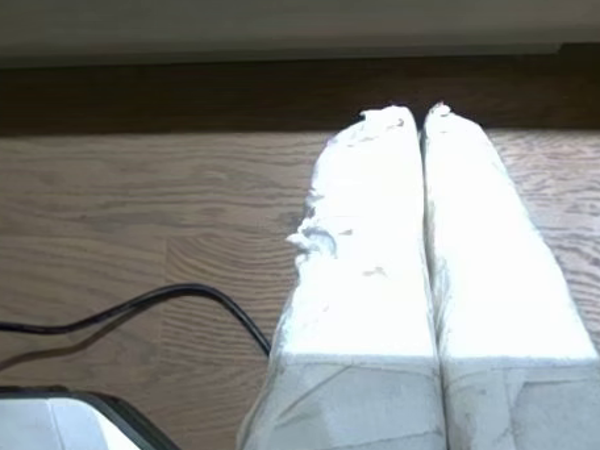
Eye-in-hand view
Depth of the spot at pixel [524, 88] from the viewer, in centimeters? Leave out the unit. 85.9
The spot at pixel [530, 19] — depth, in centimeters? Leave out the unit. 71.8
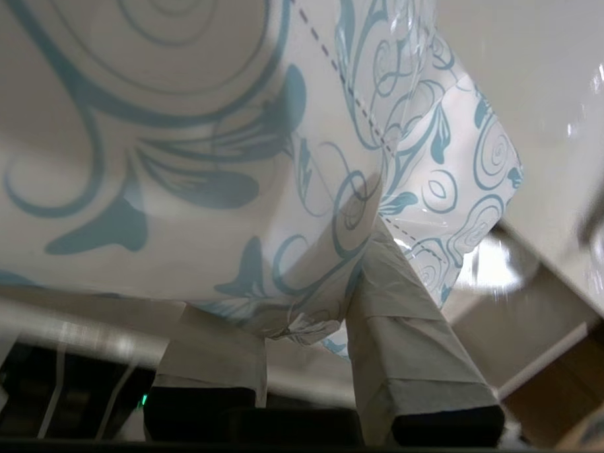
Depth of the spot at pixel [498, 22] from the viewer, in centimeters? Leave out the unit. 27.2
The spot at pixel [529, 92] — depth, in centimeters? Leave out the unit. 31.9
